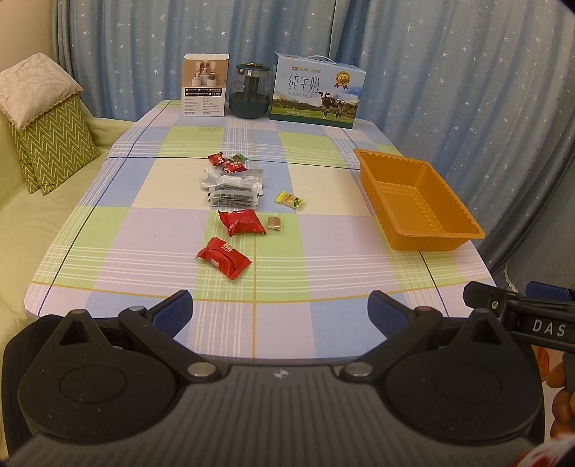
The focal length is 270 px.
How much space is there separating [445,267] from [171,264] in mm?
454

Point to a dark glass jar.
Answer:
(251,92)

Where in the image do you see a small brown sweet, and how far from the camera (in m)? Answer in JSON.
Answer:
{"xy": [274, 223], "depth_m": 0.426}

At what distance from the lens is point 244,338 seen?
0.29 m

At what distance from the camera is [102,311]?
0.898ft

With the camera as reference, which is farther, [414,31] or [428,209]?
[414,31]

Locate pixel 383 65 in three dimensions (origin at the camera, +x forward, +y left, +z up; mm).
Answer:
(828, -387, 611)

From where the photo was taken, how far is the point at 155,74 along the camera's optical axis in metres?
0.99

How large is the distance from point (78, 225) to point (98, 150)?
103.2 centimetres

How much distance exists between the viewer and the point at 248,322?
0.30 metres

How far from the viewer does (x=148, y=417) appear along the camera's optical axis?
0.131ft

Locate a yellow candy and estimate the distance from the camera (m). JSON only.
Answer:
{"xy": [289, 199], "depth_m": 0.475}

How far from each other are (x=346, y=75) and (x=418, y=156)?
1.723 feet

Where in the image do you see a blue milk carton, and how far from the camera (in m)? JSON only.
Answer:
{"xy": [318, 92], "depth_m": 0.733}

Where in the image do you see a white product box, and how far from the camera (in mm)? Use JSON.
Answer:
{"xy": [205, 86], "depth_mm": 681}

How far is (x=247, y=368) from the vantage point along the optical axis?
61 millimetres

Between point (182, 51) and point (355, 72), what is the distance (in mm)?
747

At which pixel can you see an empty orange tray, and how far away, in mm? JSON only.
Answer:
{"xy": [417, 201], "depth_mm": 564}

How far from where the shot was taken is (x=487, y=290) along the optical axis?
0.463ft

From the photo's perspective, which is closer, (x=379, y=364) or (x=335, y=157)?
(x=379, y=364)

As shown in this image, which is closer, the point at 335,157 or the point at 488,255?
the point at 335,157

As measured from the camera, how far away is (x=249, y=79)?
2.281 feet

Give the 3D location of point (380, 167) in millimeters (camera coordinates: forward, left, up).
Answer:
(575, -227, 138)
